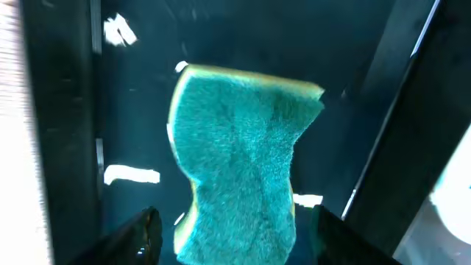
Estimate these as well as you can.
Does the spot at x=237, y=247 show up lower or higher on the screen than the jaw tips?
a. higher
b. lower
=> b. lower
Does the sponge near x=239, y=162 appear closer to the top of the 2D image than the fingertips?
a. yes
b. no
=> a. yes
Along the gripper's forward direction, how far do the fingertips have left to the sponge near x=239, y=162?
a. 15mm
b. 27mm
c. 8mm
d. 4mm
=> b. 27mm
